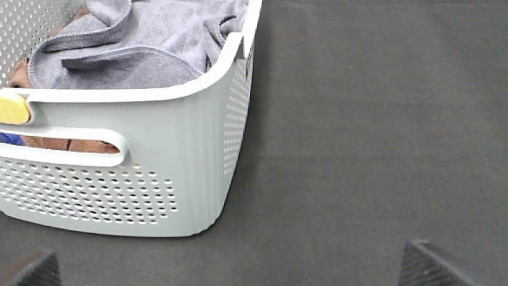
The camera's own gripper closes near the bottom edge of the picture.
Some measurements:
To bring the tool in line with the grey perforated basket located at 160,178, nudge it left.
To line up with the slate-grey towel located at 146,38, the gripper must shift left.
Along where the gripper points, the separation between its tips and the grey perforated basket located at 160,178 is 8 inches.
